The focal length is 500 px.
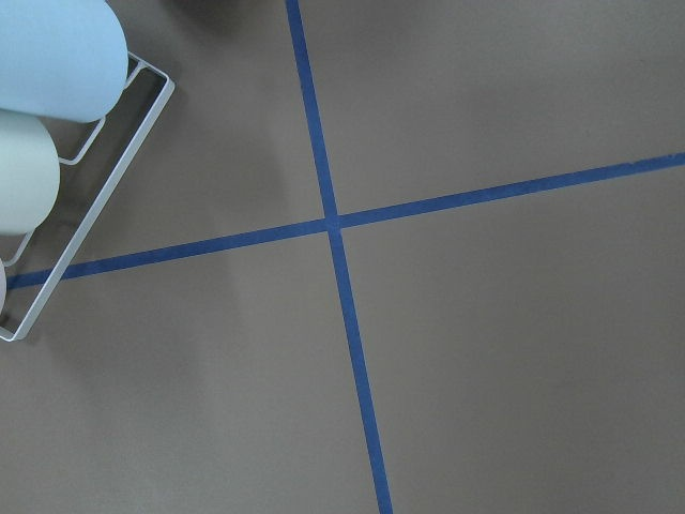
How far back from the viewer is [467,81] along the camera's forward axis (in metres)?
0.382

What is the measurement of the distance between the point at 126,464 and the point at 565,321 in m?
0.348

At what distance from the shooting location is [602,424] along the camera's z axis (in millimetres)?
378

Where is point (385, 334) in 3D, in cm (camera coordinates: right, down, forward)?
(3.2, 5.7, 37.7)

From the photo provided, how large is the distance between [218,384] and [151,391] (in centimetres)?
5.1

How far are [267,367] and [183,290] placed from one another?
8.6 centimetres

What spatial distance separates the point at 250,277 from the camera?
376 mm

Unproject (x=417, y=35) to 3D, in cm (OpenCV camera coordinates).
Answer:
(5.7, -17.2, 38.2)

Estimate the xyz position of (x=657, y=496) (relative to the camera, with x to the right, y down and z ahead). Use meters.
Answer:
(0.241, 0.181, 0.378)

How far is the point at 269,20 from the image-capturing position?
38.0cm

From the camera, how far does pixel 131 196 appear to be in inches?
14.80

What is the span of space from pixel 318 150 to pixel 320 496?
0.856 ft

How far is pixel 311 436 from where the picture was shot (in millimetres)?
375

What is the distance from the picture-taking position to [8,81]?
0.242 m

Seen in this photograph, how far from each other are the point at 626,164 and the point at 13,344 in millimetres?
486

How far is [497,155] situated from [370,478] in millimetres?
263

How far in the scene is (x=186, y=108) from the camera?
37.8 cm

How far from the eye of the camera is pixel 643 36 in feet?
1.262
